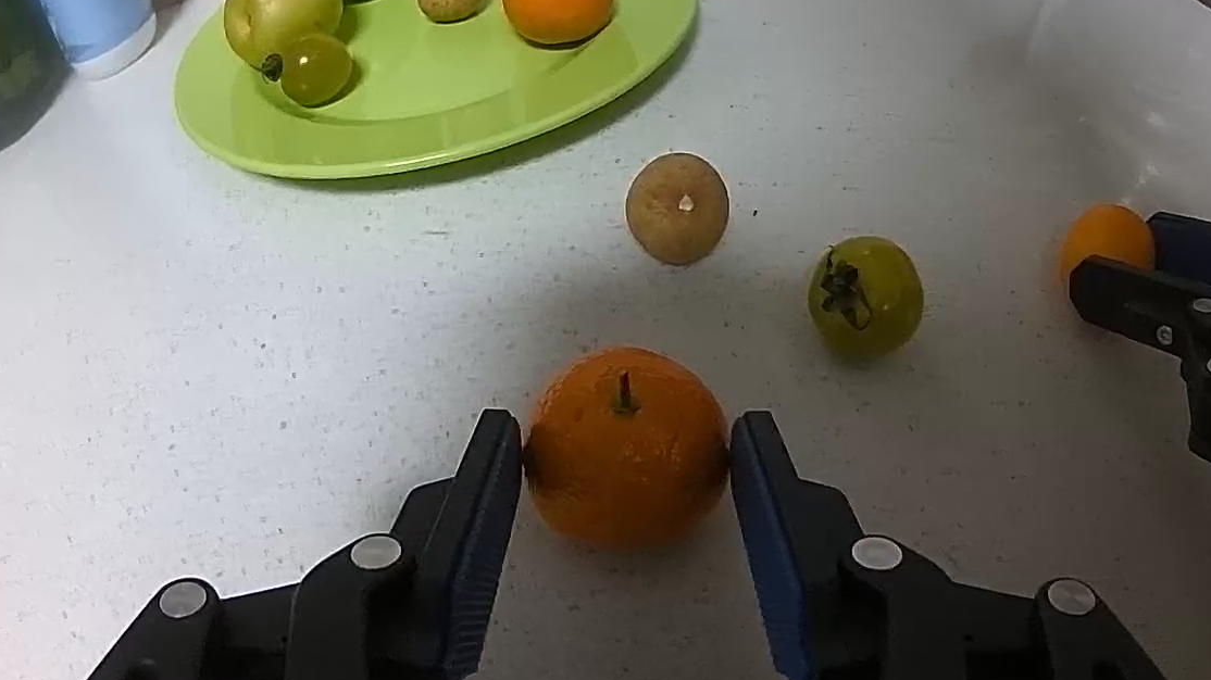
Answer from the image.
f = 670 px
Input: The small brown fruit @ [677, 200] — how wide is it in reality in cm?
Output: 2.7 centimeters
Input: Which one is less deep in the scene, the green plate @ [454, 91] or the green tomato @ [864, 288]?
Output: the green tomato
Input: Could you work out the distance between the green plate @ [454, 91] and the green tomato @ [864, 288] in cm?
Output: 15.8 centimeters
